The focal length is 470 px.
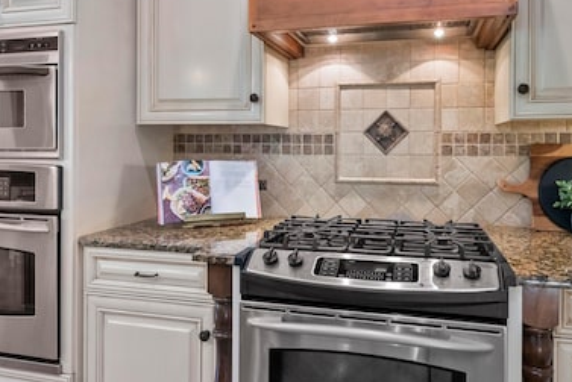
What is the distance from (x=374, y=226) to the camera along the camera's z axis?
6.23ft

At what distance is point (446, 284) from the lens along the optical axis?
1.34 meters

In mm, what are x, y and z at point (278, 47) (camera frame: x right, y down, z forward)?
(-30, -623, 2010)

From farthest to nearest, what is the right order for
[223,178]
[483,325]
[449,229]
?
[223,178] > [449,229] > [483,325]

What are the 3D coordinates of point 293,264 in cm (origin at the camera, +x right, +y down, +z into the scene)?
(3, 22, 149)

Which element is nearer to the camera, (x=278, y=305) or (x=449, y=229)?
(x=278, y=305)

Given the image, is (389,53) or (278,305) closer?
(278,305)

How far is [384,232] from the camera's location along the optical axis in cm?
178

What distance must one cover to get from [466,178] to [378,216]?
432 millimetres

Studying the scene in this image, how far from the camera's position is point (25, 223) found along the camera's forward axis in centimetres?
190

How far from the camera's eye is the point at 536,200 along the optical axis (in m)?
1.96

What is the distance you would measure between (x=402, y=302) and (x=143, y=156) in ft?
4.79

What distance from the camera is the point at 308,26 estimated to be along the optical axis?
63.6 inches

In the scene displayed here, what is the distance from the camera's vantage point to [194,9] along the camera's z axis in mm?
2028

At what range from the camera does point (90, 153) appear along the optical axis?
1.93 metres

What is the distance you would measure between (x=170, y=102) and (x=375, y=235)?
1082mm

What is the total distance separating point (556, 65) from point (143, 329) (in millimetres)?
1783

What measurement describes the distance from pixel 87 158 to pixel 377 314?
127cm

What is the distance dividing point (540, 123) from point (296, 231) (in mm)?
1151

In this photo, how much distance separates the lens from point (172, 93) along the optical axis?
2.11 metres

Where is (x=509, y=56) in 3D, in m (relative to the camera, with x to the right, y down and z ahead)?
(0.83, -0.50, 1.68)

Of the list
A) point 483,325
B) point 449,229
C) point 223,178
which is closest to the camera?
point 483,325

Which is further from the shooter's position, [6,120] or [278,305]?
[6,120]
